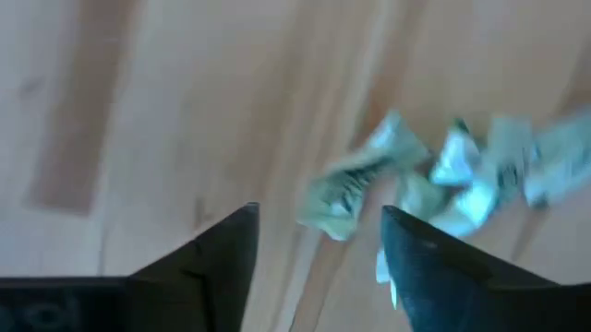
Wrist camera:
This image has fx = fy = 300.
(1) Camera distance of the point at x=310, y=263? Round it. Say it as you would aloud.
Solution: thirteen centimetres
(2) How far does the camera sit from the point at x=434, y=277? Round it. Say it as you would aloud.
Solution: eight centimetres
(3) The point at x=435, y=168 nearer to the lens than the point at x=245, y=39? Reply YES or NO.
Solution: NO
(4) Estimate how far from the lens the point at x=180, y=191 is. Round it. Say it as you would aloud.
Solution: eleven centimetres
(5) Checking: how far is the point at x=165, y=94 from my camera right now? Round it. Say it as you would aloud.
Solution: eleven centimetres
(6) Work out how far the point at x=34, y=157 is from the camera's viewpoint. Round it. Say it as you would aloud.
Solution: ten centimetres
